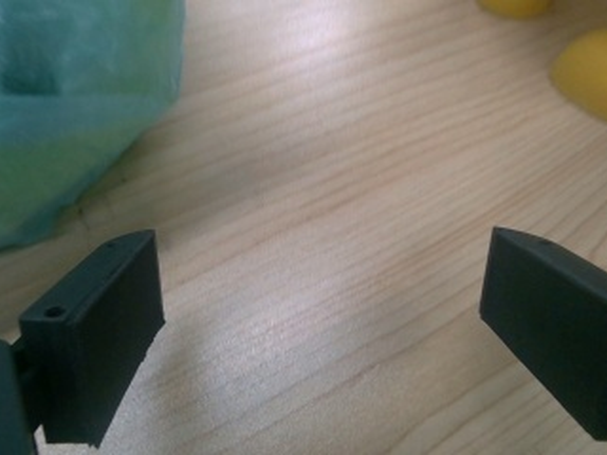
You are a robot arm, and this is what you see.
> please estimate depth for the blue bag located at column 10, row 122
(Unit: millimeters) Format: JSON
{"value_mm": 77}
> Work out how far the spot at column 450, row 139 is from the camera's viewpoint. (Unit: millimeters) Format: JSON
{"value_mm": 164}
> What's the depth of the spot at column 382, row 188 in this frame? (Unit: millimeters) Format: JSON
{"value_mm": 150}
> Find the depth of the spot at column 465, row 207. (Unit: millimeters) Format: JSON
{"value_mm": 148}
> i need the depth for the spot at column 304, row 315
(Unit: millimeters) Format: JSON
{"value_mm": 124}
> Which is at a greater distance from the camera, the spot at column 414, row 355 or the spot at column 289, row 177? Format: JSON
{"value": "spot at column 289, row 177"}
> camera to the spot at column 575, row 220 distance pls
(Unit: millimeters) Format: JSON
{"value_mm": 148}
